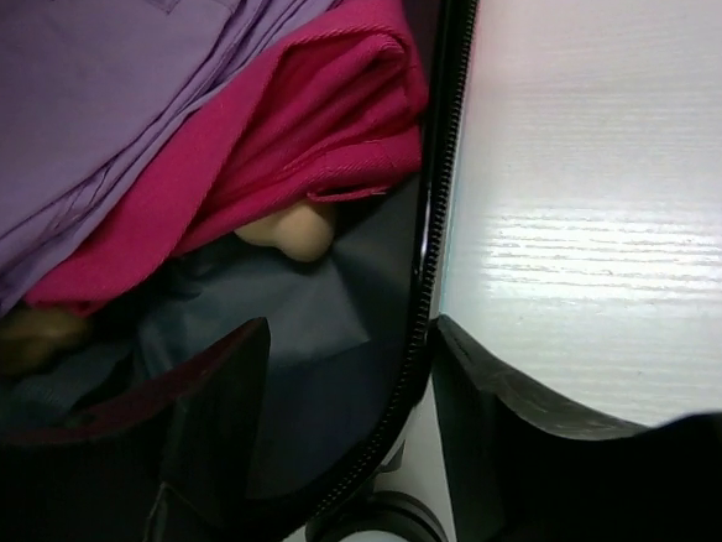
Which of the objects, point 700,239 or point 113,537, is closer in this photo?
point 113,537

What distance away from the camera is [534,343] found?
0.221 meters

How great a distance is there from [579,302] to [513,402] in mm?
157

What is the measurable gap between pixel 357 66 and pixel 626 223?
0.466 feet

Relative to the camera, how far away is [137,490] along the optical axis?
0.067 metres

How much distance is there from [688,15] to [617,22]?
32 mm

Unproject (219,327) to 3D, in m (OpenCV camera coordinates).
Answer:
(-0.065, 0.026, 0.225)

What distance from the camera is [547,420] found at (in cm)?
7.2

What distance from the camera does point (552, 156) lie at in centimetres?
23.8

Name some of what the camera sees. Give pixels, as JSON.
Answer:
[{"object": "suitcase wheel", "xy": [381, 538]}, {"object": "purple garment", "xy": [127, 77]}]

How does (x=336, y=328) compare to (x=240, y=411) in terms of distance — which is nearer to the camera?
(x=240, y=411)

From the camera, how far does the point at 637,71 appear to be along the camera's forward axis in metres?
0.236

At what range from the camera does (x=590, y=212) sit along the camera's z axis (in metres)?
0.227

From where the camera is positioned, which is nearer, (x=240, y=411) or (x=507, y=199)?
(x=240, y=411)

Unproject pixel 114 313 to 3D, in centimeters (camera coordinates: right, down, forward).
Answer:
(-11.3, 2.0, 22.4)

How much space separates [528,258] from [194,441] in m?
0.183

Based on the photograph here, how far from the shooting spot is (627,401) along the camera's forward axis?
0.676 ft

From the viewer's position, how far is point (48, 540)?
0.054 m
